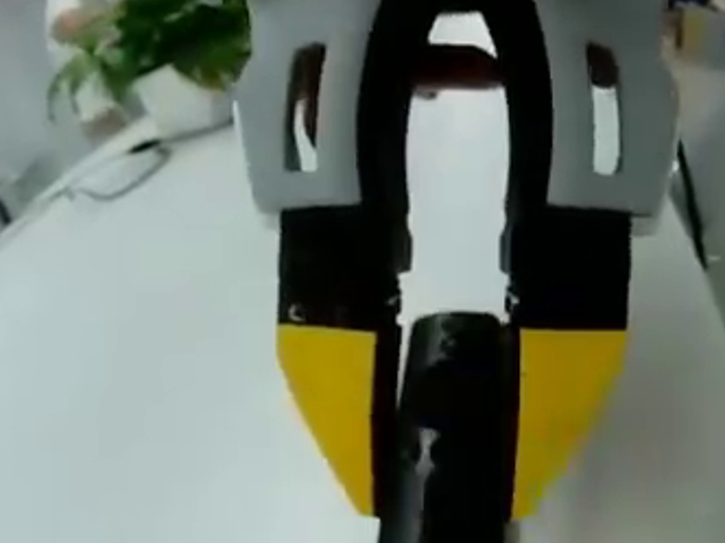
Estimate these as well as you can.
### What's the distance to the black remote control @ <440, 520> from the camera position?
11.0 cm.

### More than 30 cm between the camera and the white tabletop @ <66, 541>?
No.

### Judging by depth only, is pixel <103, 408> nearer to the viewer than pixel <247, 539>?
No.

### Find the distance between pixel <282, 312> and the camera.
9.1 cm.

